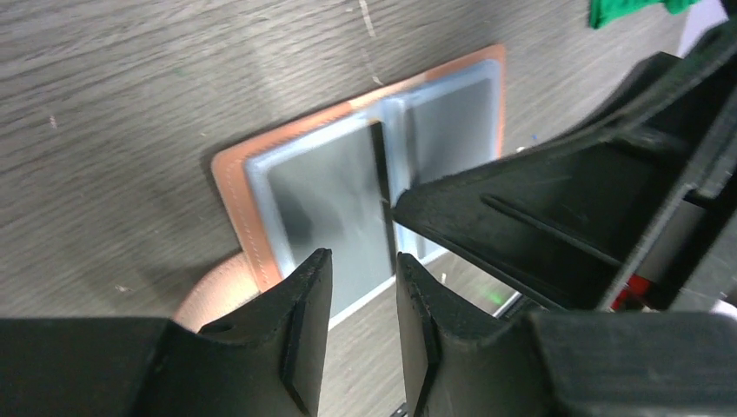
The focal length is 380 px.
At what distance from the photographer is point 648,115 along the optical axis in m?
0.110

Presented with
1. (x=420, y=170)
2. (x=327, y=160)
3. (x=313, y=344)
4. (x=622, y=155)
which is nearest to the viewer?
(x=313, y=344)

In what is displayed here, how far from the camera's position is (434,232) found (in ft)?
0.477

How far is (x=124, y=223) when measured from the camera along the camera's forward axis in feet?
0.378

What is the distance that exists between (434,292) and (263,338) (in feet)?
0.164

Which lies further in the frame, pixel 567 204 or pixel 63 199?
pixel 567 204

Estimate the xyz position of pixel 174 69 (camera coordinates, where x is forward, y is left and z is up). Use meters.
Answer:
(0.108, 0.056, 0.041)

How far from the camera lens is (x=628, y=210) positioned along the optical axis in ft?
0.394

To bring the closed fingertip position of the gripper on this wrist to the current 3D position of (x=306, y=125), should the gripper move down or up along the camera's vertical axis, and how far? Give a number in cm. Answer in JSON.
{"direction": "up", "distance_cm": 5.0}

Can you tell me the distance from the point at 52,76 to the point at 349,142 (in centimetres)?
9.2

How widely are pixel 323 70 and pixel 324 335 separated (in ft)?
0.309

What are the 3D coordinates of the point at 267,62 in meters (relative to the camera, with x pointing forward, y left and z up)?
(0.124, 0.034, 0.049)

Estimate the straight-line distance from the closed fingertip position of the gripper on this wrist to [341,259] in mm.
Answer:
25

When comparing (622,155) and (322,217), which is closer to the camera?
(622,155)

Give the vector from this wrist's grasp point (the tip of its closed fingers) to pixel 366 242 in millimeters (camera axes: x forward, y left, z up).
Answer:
(29, -1, 3)

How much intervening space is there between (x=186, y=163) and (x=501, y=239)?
0.366 feet

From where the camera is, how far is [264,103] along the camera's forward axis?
0.423ft

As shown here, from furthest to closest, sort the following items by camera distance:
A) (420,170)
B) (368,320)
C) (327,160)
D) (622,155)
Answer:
(368,320), (420,170), (327,160), (622,155)

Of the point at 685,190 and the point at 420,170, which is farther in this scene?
the point at 420,170

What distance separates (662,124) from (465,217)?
6.6cm

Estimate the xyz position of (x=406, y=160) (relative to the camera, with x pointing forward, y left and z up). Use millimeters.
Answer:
(170, -17, 23)

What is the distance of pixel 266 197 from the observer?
137 mm

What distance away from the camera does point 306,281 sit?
10.6 cm

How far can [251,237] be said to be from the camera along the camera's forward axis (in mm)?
140

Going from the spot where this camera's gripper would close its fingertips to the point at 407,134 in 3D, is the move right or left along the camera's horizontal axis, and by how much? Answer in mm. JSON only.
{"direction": "right", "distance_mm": 19}

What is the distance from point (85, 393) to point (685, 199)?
0.491 feet

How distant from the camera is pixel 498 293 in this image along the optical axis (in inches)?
12.56
